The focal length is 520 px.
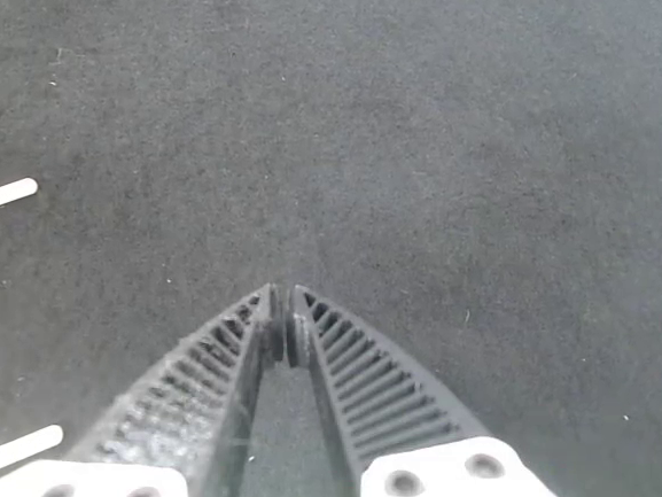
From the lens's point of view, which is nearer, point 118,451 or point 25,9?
point 118,451

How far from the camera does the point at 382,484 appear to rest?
76 millimetres

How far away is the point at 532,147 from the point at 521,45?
0.05 m

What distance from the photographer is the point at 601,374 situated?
0.17m

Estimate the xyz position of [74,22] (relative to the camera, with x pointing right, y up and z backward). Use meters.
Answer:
(-0.103, 0.090, -0.208)

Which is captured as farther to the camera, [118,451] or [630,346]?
[630,346]

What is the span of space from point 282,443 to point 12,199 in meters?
0.13

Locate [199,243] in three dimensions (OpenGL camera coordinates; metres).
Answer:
(-0.045, 0.002, -0.178)

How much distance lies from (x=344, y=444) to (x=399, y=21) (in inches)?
6.91

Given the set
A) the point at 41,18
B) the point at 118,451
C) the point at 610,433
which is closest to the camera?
the point at 118,451

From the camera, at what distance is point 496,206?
183mm

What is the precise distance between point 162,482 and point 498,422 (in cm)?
11.6

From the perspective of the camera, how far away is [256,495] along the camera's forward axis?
0.509 ft

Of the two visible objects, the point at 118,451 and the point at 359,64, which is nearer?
the point at 118,451

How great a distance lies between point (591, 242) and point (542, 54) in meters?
0.08

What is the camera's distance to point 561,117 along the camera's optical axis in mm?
195

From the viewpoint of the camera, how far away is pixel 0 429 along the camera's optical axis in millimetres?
159

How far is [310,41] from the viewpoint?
20.5 cm

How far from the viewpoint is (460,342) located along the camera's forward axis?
0.17 meters

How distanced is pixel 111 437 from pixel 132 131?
0.14 metres

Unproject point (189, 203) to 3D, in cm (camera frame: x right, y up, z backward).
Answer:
(-5.0, 1.6, -18.3)

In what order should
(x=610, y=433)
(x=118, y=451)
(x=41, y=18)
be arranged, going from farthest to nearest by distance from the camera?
(x=41, y=18) > (x=610, y=433) > (x=118, y=451)

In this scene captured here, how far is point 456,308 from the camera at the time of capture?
171 mm
